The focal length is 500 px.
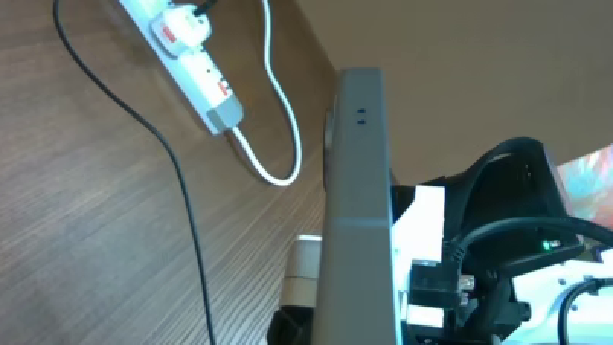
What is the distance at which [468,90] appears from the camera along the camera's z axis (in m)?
0.898

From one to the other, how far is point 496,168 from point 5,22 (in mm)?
429

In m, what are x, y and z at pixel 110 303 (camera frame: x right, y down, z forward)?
(-0.163, 0.109, 0.429)

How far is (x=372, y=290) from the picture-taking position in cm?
7.4

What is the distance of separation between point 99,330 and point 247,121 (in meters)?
0.342

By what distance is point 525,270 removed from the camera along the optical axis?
9.69 inches

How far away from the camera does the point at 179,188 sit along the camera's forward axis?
0.538 meters

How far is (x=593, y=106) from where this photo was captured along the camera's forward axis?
2.744ft

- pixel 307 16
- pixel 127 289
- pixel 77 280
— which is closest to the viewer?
pixel 77 280

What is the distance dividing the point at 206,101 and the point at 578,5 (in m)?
0.625

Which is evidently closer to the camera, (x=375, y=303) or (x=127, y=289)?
(x=375, y=303)

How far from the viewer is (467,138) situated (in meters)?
0.934

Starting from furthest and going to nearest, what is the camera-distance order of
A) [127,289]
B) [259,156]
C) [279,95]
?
[279,95], [259,156], [127,289]

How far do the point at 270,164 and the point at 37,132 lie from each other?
307 millimetres

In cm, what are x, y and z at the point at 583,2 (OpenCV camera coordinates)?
(45.6, -28.1, 77.2)

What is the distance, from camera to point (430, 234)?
0.167 metres

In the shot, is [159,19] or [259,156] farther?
[259,156]

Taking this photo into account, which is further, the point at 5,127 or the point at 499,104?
the point at 499,104

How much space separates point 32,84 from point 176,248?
19.3 cm

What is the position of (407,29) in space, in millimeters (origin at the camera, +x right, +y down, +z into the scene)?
(187, -261, 893)

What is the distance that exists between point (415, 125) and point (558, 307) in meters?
0.677

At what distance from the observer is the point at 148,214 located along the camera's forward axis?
49.3 centimetres

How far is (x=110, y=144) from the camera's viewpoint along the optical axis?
48.9 centimetres
